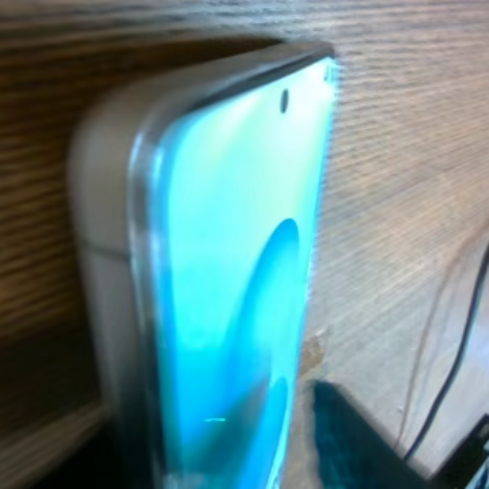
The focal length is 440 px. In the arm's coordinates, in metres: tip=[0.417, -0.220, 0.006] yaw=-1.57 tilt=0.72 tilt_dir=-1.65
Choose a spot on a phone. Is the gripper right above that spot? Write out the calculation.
Phone: pixel (179, 357)
Going straight down, the gripper lands at: (190, 352)
Offset right in the picture ~ -0.018 m
Offset up in the picture ~ 0.028 m
Picture right, in the arm's axes = (cos(yaw), sin(yaw)) = (cos(-1.57), sin(-1.57)) = (0.001, -1.000)
Picture up, in the arm's axes = (-sin(yaw), cos(yaw)) = (1.000, 0.001)
Move = offset right * picture right + offset up * picture up = -0.018 * (0.001, -1.000) + 0.028 * (1.000, 0.001) = (0.028, 0.018) m
Target = tip + move = (0.417, -0.220) + (0.028, 0.018) = (0.445, -0.202) m
Distance to move = sqrt(0.028**2 + 0.018**2) = 0.033 m
Lined up (within 0.02 m)? 0.033 >= 0.02, so no
